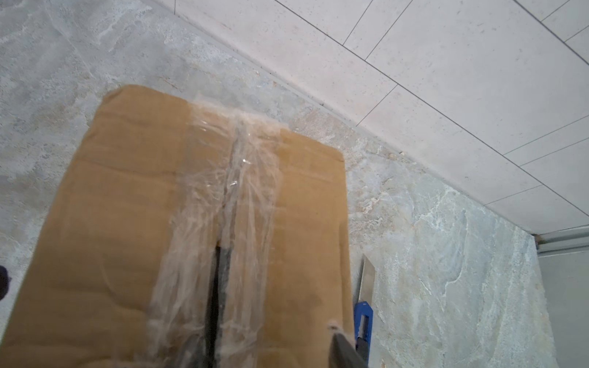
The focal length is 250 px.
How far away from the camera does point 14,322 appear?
0.061 metres

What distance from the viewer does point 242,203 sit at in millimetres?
102

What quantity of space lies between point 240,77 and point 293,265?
0.316 meters

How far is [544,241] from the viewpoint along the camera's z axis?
56.2 cm

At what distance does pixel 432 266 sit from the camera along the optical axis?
387 millimetres

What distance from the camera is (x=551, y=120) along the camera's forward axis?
393 mm

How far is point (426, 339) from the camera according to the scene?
13.00 inches

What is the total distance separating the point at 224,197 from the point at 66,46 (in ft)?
1.032

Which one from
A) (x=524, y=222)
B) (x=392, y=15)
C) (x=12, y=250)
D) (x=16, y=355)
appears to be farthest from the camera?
(x=524, y=222)

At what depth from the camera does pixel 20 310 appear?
6.3cm

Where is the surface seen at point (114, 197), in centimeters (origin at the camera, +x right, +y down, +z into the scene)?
(-6.9, 0.5, 8.5)

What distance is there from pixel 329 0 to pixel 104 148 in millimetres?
330

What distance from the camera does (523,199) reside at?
51.0 cm

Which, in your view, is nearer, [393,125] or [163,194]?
[163,194]

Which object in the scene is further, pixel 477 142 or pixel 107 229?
pixel 477 142

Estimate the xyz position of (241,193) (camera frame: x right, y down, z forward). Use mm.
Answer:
(-24, 4, 103)

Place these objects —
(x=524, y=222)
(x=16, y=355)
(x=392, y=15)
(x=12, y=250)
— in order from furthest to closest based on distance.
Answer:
(x=524, y=222)
(x=392, y=15)
(x=12, y=250)
(x=16, y=355)

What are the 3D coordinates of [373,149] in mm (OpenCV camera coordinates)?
(124, -49, 428)

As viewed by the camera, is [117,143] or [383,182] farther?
[383,182]

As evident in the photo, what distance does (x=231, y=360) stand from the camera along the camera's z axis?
3.06 inches

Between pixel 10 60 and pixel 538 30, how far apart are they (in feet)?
1.815

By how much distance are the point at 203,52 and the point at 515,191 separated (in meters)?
0.571

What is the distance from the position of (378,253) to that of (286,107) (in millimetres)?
235
